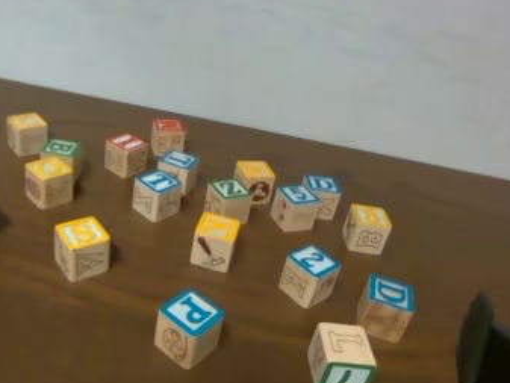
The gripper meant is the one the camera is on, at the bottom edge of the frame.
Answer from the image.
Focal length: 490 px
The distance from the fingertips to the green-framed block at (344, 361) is 21.4 centimetres.
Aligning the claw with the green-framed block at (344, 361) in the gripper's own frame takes 7.8 centimetres right and 13.6 centimetres down.
